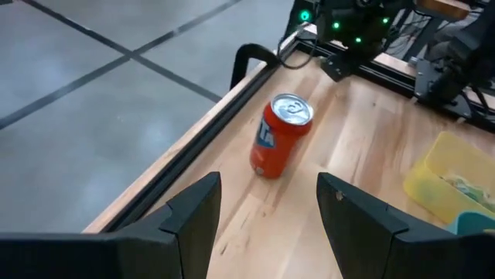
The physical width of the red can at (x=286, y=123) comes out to 5.5 cm.
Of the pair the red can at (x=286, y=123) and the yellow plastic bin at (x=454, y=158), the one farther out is the yellow plastic bin.
